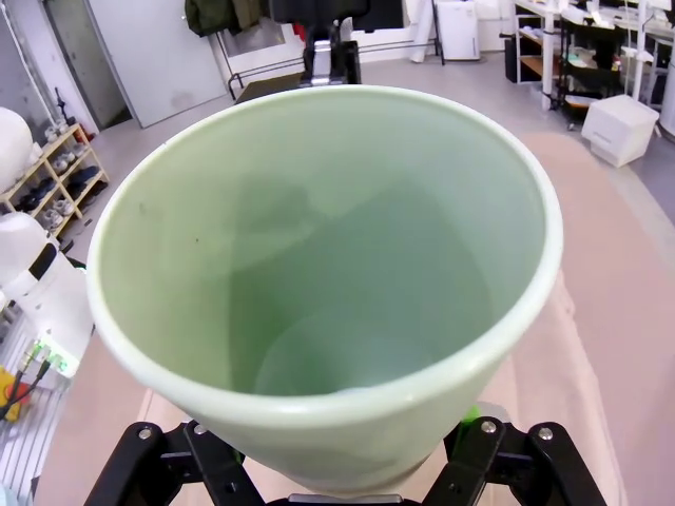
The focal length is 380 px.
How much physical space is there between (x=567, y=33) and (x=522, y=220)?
8.076 feet

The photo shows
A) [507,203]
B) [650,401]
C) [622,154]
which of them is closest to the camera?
[507,203]

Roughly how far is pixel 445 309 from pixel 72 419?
36.2 cm

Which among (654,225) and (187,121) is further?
(187,121)

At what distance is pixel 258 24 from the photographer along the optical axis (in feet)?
10.092

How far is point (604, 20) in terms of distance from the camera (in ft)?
5.093

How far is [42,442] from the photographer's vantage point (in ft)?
1.361

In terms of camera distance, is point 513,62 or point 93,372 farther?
point 513,62

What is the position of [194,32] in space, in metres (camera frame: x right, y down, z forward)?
(-1.335, -2.074, 2.844)

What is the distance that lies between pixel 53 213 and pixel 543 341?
3.070 m

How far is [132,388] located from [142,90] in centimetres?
401.6

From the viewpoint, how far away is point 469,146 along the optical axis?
9.3 cm

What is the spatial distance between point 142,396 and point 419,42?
12.118ft

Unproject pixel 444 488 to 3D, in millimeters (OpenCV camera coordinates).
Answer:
(24, 53, 76)

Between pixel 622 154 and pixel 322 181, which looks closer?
pixel 322 181

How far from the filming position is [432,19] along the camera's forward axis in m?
2.993

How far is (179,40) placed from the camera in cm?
303.0

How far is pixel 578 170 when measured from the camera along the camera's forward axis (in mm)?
382

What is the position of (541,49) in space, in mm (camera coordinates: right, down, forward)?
(1514, -1618, 2318)

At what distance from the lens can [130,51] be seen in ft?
9.743

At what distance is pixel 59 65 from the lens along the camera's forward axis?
3200 millimetres

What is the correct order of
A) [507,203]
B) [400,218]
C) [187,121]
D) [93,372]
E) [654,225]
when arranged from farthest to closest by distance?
[187,121]
[654,225]
[93,372]
[400,218]
[507,203]

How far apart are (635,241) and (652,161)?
2.148 m
